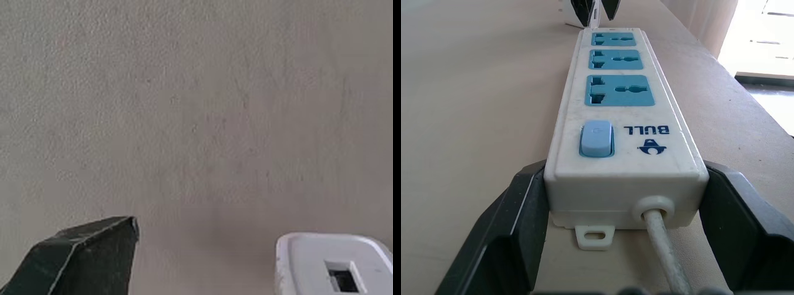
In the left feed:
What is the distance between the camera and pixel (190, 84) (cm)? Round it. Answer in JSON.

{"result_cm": 11}

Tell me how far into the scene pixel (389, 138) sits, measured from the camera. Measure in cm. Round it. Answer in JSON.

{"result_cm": 11}

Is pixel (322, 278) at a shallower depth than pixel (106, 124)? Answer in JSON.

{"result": true}

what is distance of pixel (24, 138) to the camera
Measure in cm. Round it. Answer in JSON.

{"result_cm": 12}

